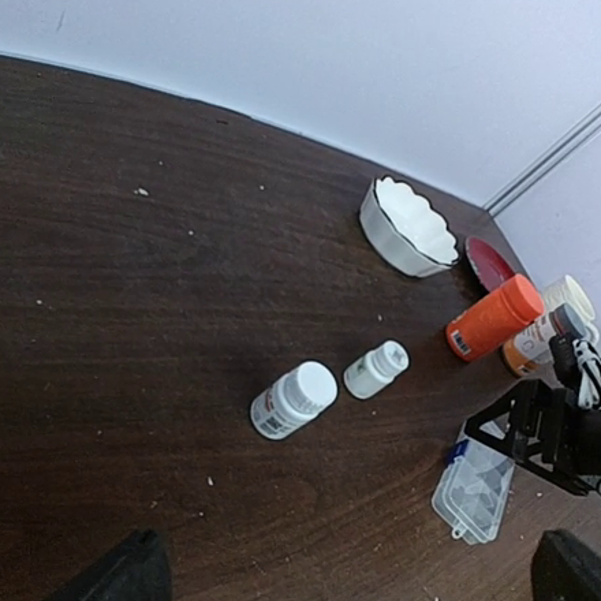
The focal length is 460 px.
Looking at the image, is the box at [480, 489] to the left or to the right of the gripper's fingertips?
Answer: right
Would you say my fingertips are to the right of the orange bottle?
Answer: No
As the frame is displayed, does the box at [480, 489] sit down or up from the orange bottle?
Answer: down
